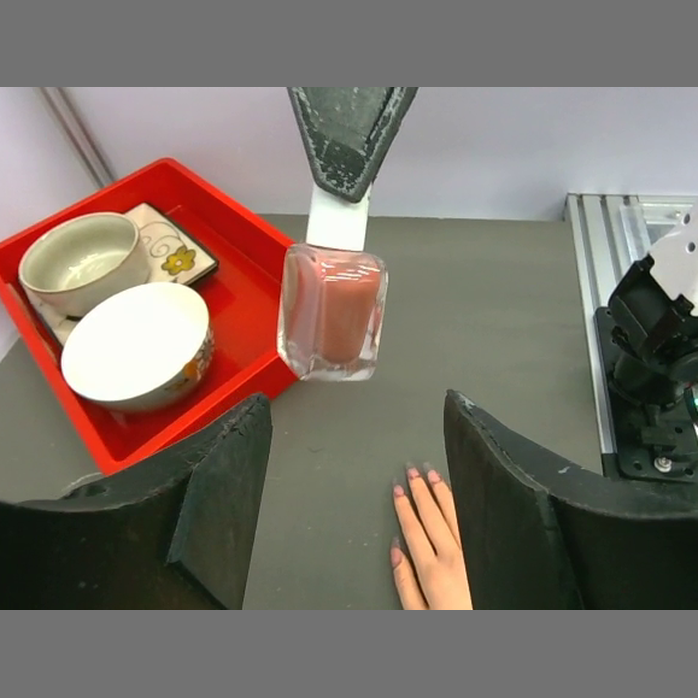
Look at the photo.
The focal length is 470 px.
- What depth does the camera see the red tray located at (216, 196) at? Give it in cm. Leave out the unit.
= 63.1
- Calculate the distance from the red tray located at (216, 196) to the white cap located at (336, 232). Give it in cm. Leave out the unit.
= 56.7
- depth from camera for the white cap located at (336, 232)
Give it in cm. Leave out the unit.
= 12.2
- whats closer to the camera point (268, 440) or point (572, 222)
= point (268, 440)
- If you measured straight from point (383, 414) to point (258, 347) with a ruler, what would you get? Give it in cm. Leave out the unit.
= 17.2
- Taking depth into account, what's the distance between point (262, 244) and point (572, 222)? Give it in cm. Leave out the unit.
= 41.1
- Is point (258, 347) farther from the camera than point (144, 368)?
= yes
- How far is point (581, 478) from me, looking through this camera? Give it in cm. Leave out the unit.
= 8.3
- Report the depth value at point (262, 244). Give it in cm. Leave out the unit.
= 59.4
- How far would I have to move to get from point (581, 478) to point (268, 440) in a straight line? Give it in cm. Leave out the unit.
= 9.3
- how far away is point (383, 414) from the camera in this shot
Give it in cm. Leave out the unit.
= 48.6
